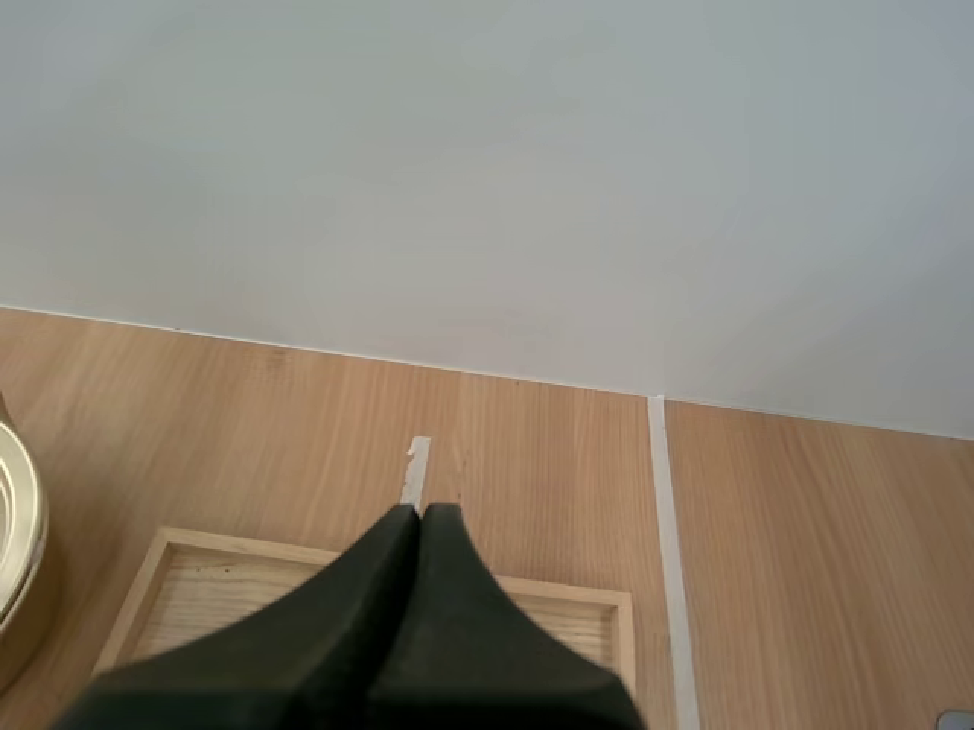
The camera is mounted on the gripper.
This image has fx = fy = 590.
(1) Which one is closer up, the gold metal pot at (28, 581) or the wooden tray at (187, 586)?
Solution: the gold metal pot
